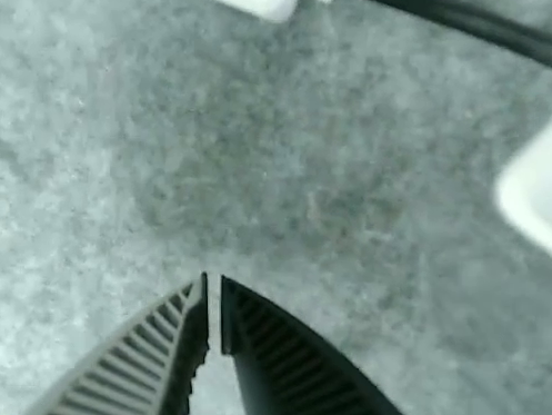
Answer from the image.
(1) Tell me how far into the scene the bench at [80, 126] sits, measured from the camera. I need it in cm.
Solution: Approx. 13.4 centimetres.
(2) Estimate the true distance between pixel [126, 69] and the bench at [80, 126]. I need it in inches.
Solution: Approx. 0.8 inches.
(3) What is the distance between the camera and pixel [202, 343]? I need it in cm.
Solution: Approx. 11.5 centimetres.
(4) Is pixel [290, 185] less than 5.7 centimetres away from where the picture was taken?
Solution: No.
